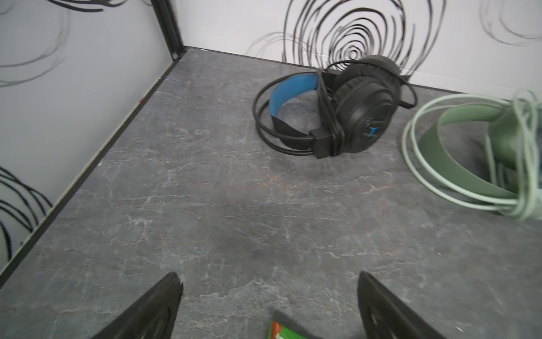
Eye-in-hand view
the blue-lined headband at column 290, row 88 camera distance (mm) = 339
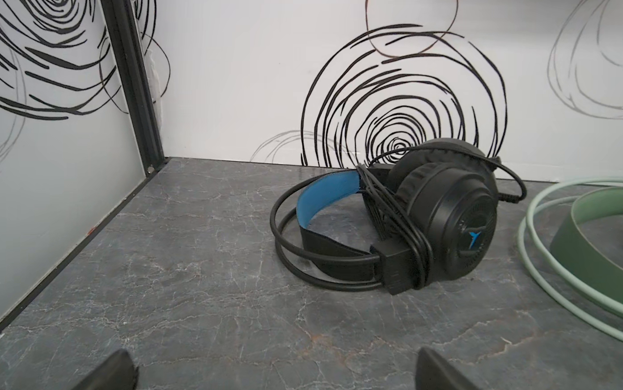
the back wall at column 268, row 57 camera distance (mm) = 465
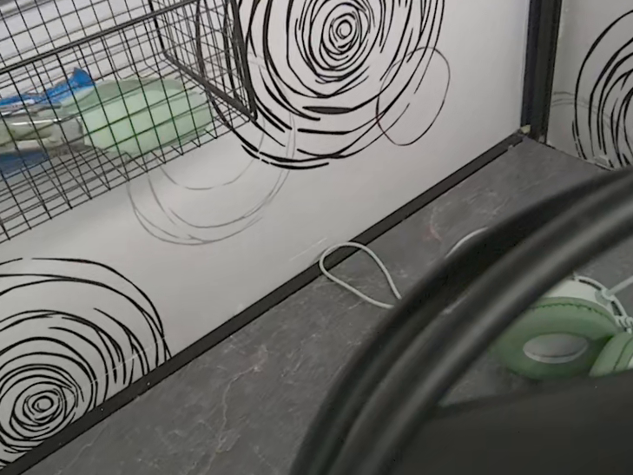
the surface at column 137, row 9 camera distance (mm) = 479
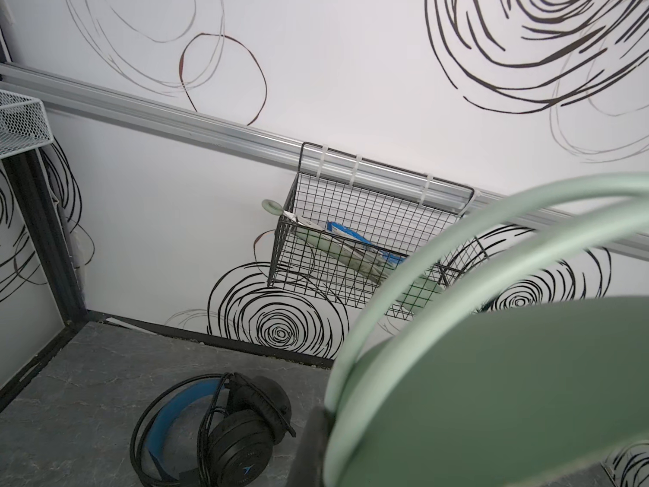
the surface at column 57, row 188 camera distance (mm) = 537
